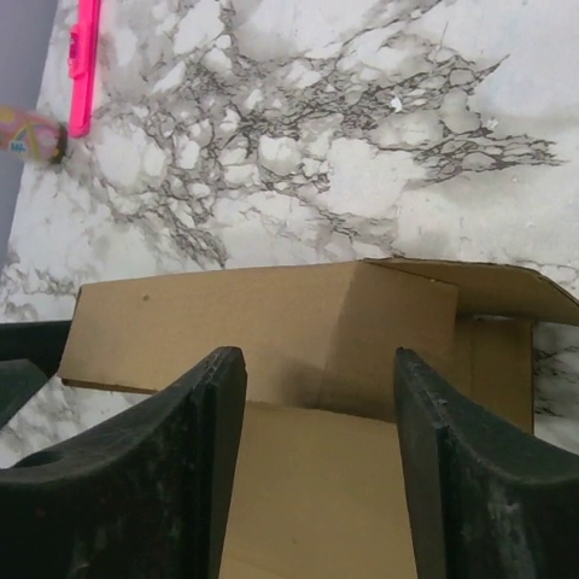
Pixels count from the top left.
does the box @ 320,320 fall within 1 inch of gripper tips yes
